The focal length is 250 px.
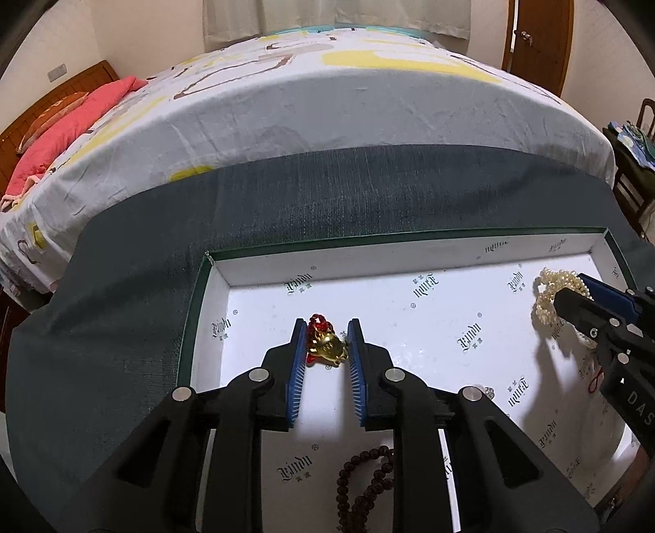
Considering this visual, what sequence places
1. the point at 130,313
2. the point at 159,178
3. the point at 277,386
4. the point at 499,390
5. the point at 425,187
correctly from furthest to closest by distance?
the point at 159,178 → the point at 425,187 → the point at 130,313 → the point at 499,390 → the point at 277,386

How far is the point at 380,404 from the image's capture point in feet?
0.214

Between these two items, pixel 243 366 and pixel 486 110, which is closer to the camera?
pixel 243 366

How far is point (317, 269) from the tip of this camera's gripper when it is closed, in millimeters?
35

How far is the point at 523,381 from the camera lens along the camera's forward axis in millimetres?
102

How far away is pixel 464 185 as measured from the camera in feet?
0.704

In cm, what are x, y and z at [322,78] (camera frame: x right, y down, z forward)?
(-0.6, -20.7, 22.6)

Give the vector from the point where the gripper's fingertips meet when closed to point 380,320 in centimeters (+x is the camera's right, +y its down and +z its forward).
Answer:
(2.9, -0.4, 0.4)

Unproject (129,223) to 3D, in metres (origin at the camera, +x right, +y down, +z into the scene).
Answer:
(-0.238, -0.050, 0.230)

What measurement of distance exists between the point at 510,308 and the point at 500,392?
5.5 centimetres

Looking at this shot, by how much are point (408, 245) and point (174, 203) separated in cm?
24.4

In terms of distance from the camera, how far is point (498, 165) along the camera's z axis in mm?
234

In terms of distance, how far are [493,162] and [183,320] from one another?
346 mm

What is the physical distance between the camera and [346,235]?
0.617 ft

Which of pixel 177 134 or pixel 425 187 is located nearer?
pixel 425 187

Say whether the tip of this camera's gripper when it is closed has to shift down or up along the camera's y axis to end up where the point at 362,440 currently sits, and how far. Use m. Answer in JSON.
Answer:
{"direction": "down", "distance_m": 0.050}

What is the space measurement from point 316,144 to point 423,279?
0.674ft

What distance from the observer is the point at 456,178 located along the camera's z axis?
222 mm

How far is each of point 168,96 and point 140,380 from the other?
500 millimetres

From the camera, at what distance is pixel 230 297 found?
0.491ft

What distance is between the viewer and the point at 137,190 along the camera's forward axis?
28.1 centimetres

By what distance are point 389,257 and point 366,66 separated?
0.246 m

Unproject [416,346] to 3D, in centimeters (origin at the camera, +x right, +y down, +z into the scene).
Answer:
(4.8, 4.4, 12.5)

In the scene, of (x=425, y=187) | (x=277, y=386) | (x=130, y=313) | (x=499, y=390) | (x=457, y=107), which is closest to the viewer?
(x=277, y=386)

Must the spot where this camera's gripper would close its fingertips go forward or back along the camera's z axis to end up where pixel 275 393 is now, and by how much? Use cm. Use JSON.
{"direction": "back", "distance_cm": 6.1}

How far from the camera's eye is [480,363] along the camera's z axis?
0.114m

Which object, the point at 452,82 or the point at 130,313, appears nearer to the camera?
the point at 130,313
